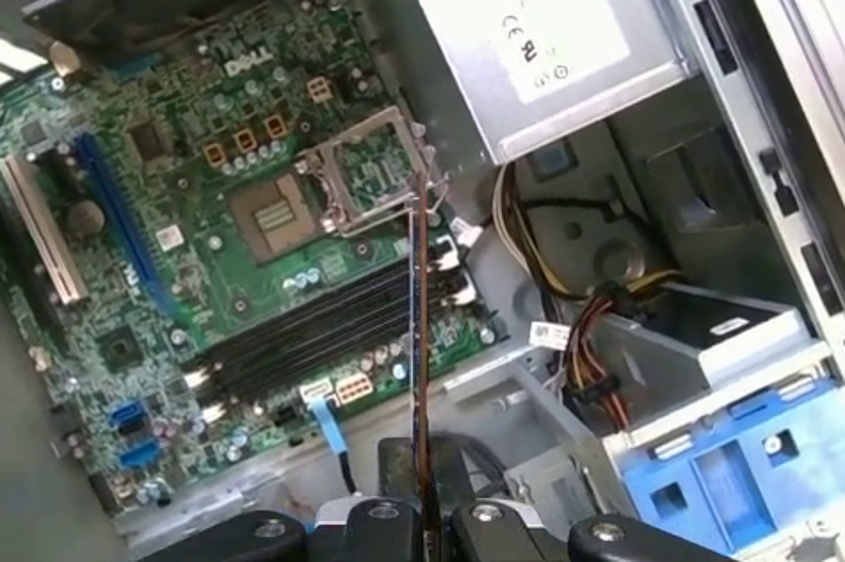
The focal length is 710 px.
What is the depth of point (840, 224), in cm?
23.8
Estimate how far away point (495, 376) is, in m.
0.40
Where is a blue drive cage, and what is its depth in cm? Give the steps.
Position in the image: (758, 466)
Endpoints: (720, 412), (776, 531)
Apparent size = sqrt((776 - 720)^2 + (531 - 412)^2) = 132 px
Physical size ≈ 4.4 cm
Distance = focal length * physical size / apparent size = 710 * 4.4 / 132 = 23.7 cm
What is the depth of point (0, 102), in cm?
38.9
